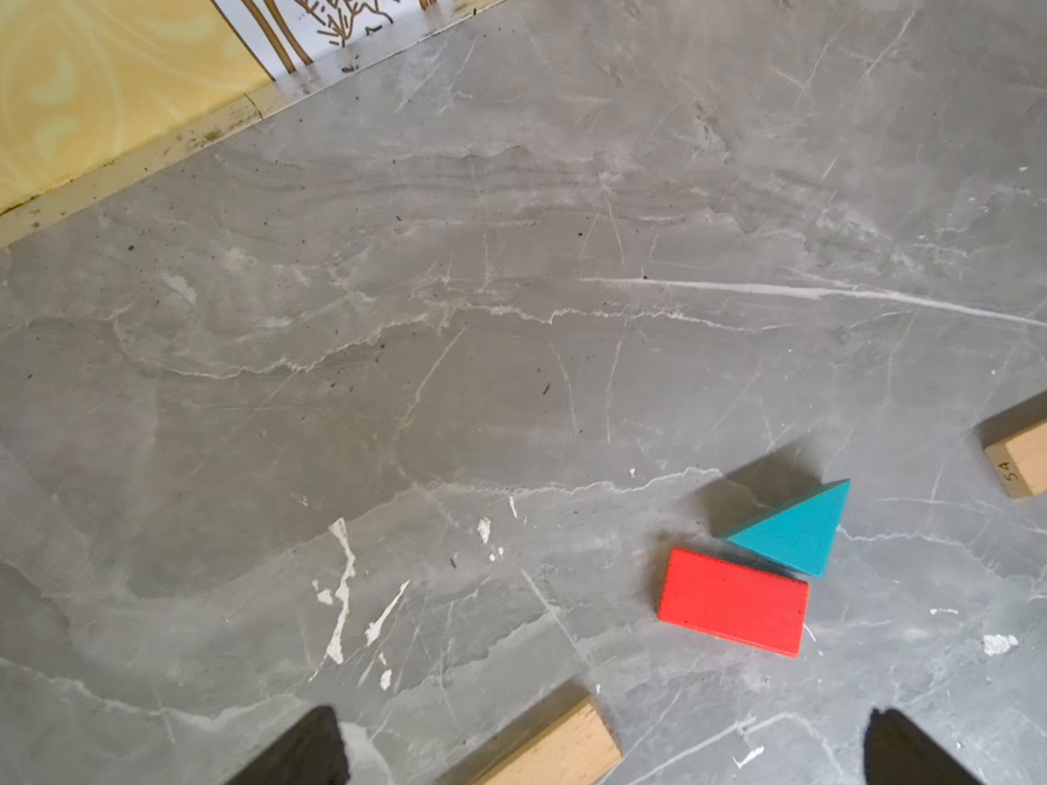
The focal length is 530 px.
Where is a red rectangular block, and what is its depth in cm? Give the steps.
Location: (732, 602)
Edge pixels: (664, 583), (803, 620)
Size in the image = √((803 - 664)² + (620 - 583)²) = 144 px
Physical size ≈ 5.9 cm
Distance from the camera = focal length × physical size / size in the image = 530 × 5.9 / 144 = 21.7 cm
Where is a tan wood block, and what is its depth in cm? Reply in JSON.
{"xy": [557, 764], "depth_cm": 21.7}
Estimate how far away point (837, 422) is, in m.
0.25
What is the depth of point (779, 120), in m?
0.28
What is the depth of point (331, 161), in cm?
28.8
